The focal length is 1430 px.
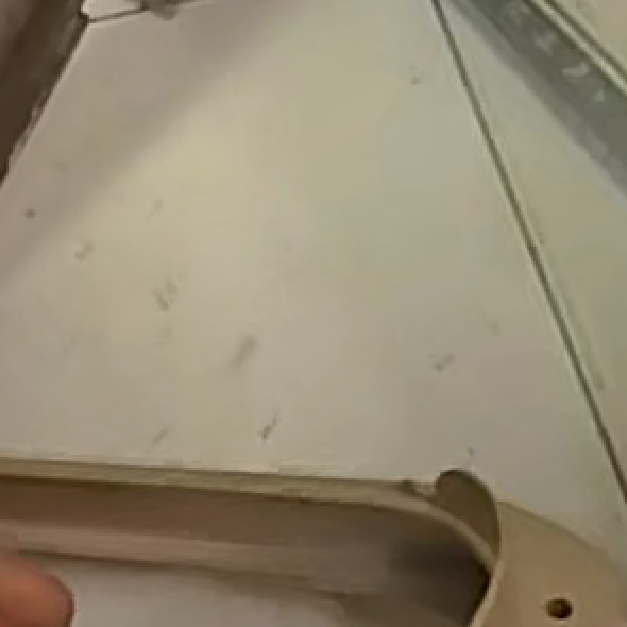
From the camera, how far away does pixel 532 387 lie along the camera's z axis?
45.9cm

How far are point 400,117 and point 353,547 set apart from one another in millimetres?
158

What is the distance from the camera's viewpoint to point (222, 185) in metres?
0.48

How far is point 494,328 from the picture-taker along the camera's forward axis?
1.537 feet

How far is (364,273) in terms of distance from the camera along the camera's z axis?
47.4cm

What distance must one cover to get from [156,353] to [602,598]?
0.17m

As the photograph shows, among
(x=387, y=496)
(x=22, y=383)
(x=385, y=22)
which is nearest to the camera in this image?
(x=387, y=496)

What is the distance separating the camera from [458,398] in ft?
1.51

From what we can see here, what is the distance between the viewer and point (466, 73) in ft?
1.65

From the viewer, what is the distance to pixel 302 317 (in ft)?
1.53

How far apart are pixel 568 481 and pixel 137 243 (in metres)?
0.16

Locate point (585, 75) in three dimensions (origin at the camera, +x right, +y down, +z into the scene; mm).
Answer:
(93, -82, 497)

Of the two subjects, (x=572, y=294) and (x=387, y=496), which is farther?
(x=572, y=294)

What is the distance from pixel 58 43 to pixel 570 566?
0.20 metres

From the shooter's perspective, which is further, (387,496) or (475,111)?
(475,111)

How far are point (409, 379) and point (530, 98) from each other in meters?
0.11

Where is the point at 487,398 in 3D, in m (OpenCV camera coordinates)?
(0.054, 0.026, 0.458)

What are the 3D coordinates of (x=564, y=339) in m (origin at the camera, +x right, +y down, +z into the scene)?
(0.080, 0.008, 0.467)

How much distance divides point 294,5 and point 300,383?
5.68 inches

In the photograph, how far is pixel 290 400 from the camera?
45.8 cm

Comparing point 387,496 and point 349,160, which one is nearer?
point 387,496

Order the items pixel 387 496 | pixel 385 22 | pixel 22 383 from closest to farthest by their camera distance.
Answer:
pixel 387 496, pixel 22 383, pixel 385 22

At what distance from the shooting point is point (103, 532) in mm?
416
